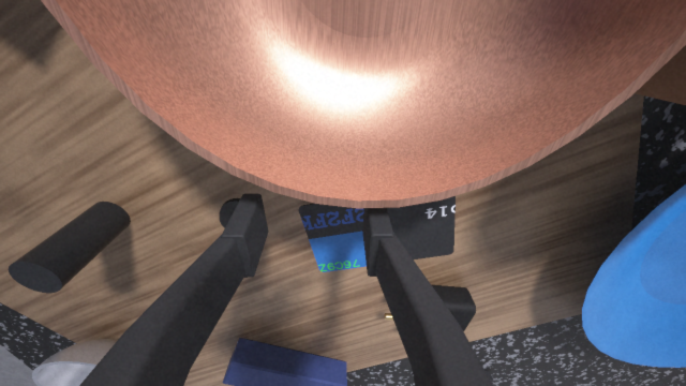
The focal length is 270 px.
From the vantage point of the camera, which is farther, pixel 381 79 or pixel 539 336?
pixel 539 336

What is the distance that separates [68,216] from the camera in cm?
15.2

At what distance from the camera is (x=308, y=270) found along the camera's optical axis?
6.93 inches

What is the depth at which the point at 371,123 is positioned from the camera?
105 mm

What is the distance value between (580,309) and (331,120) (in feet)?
0.768

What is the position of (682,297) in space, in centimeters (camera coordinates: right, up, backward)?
(23.5, -7.3, -18.5)

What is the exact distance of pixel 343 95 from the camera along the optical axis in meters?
0.107

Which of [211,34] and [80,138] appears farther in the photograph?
[80,138]

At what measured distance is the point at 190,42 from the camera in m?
0.084

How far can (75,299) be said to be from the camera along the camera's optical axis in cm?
19.1

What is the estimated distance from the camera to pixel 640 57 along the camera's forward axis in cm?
6.8

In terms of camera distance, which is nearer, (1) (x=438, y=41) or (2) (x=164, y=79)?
(2) (x=164, y=79)

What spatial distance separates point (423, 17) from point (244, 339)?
24.3 centimetres

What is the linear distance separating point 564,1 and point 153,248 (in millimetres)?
223

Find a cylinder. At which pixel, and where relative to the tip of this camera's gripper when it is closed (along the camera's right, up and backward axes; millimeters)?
[70, 248], offset (-111, -16, -7)

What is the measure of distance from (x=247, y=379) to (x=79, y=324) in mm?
136

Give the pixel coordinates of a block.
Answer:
(281,367)

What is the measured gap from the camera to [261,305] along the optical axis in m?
0.195

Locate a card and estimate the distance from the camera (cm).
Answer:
[345, 236], 15.9 cm

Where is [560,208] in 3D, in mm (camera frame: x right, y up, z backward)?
(122, -9, -150)

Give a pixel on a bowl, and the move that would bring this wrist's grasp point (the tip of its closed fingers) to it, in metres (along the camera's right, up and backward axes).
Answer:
(72, 371), offset (-0.209, -0.137, -0.104)
